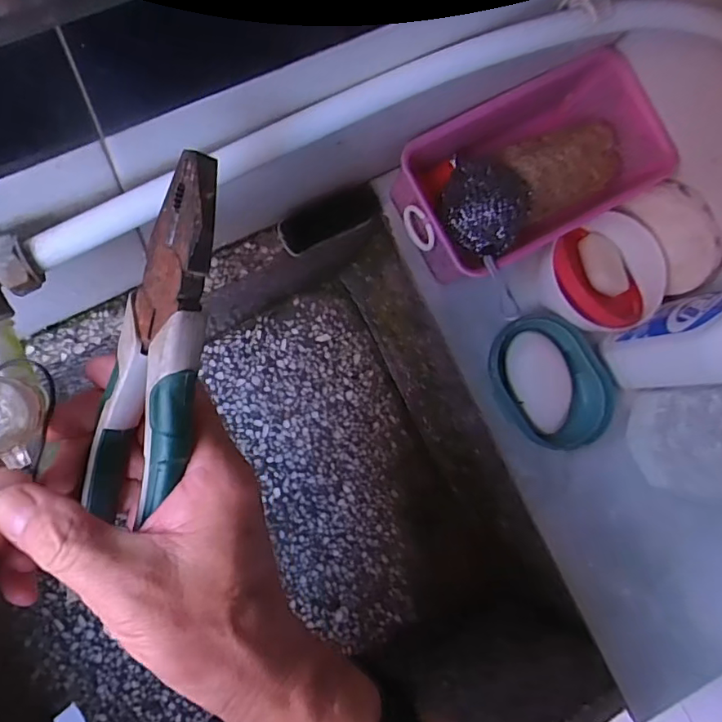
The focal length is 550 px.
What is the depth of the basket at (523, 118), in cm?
42.7
